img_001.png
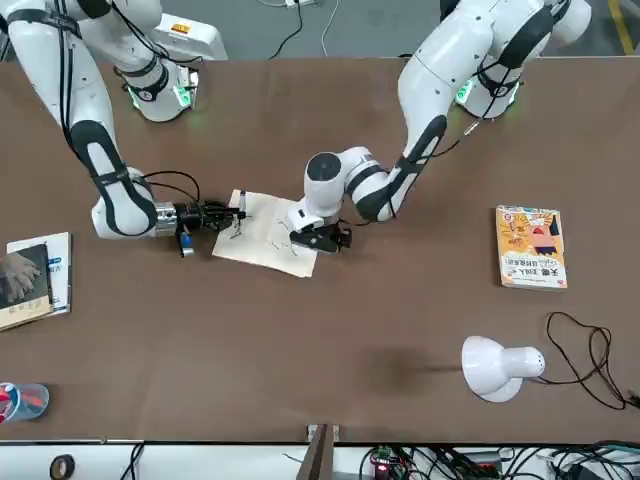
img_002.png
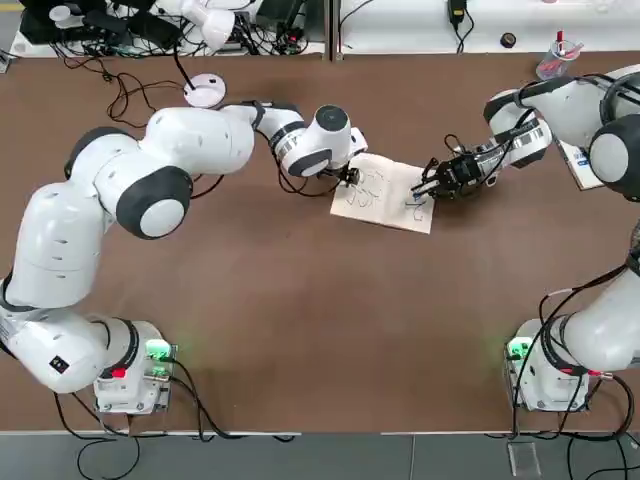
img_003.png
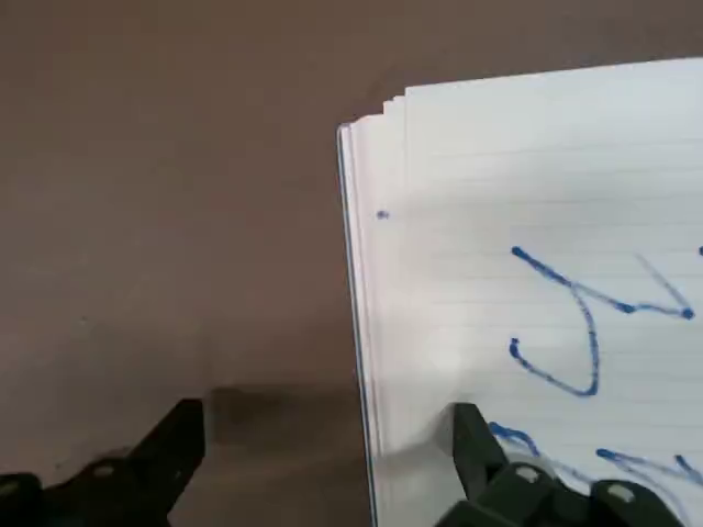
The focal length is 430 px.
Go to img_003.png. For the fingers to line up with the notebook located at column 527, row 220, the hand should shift 65 mm to the right.
